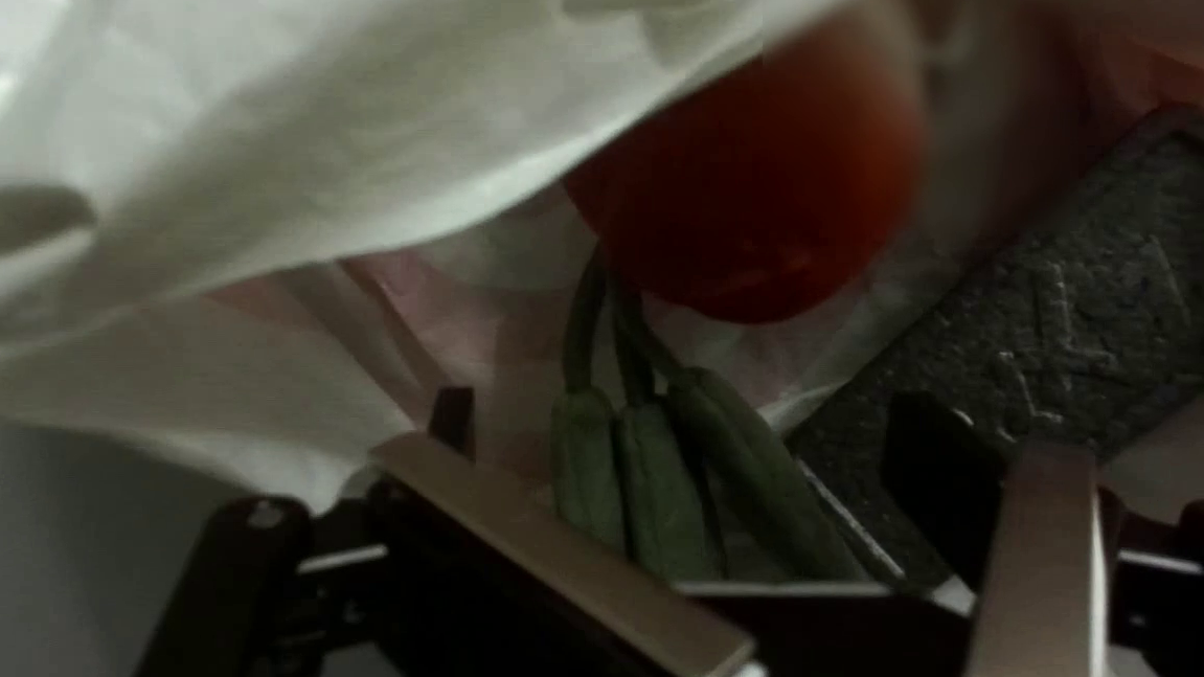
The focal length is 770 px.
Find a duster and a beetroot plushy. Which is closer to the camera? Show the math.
Duster: pixel (1069, 316), depth ≈ 17.9 cm
Beetroot plushy: pixel (776, 190), depth ≈ 14.1 cm
Compare the depths: 14.1 < 17.9
Closer: beetroot plushy
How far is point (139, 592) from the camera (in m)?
0.288
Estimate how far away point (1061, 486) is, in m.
0.121
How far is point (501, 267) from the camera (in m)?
0.220
